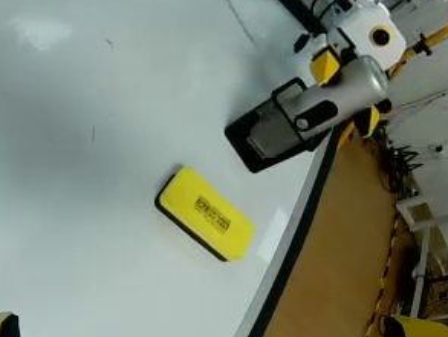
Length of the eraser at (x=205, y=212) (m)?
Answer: 0.114 metres end to end.
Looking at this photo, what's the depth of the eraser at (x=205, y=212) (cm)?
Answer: Depth: 33.5 centimetres.
